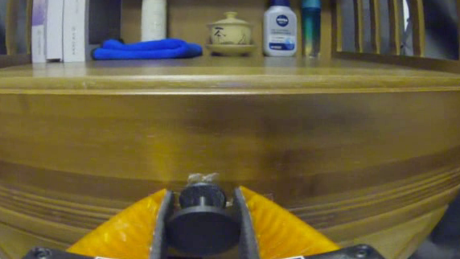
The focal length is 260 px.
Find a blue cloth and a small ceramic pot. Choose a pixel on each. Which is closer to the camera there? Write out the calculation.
Blue cloth: pixel (169, 47), depth ≈ 34.1 cm
Small ceramic pot: pixel (229, 31), depth ≈ 40.3 cm
Comparison: 34.1 < 40.3
Closer to the camera: blue cloth
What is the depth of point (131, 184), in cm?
14.0
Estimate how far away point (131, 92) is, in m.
0.131
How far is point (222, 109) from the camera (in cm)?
13.2
